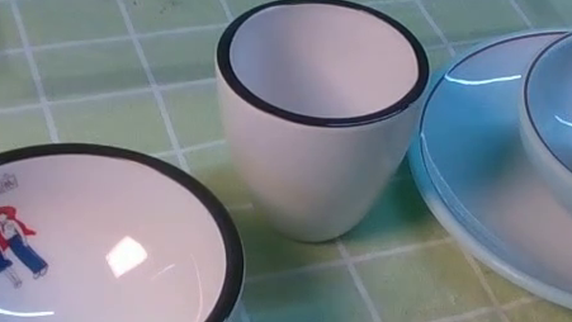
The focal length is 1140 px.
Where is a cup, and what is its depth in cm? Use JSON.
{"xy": [320, 61], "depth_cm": 44.0}
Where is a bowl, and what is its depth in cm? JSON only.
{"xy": [60, 261], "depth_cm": 41.0}
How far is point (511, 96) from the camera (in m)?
0.509
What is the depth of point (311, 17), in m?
0.433
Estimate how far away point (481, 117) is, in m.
0.498
